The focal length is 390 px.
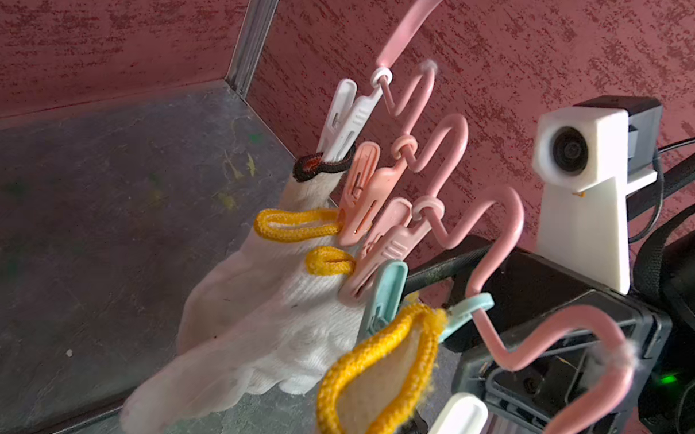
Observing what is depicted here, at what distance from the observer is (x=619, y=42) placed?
46.9cm

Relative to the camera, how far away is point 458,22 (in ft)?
1.859

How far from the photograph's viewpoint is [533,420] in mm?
157

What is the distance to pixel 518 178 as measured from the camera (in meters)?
0.588

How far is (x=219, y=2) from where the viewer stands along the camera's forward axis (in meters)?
0.674

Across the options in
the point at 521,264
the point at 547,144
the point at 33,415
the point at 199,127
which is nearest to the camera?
the point at 547,144

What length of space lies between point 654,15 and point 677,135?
13.2cm

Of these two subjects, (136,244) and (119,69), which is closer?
(136,244)

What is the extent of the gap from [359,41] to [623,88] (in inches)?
15.25

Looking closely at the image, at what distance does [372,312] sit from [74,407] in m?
0.401

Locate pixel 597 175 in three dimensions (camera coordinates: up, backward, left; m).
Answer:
(0.017, -0.168, -0.110)

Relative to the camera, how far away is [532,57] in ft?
1.729

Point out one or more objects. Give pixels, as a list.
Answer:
- teal clothespin (385,296)
- cream glove (382,369)

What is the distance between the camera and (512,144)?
0.577 meters

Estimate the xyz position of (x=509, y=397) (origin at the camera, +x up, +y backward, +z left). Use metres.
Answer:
(-0.070, -0.151, -0.067)

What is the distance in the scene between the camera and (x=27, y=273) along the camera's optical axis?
43.2cm

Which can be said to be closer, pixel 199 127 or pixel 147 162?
pixel 147 162

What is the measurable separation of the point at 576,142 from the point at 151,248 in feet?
1.649
